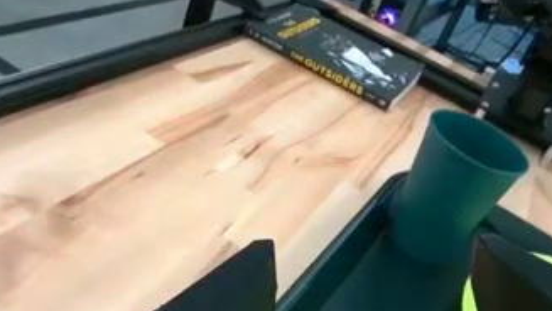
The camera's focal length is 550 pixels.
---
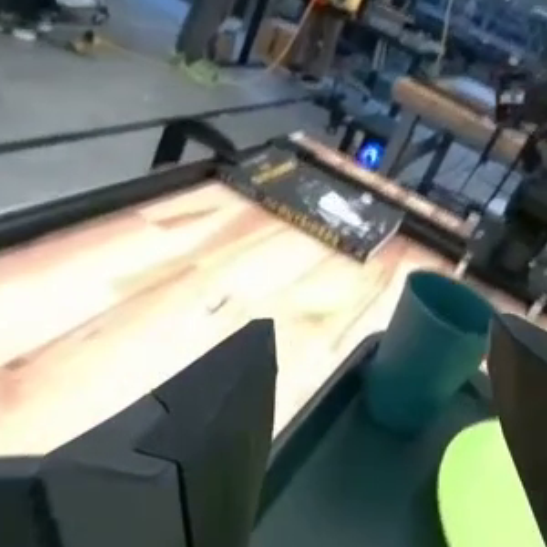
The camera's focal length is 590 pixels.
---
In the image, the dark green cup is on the right.
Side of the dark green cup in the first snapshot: right.
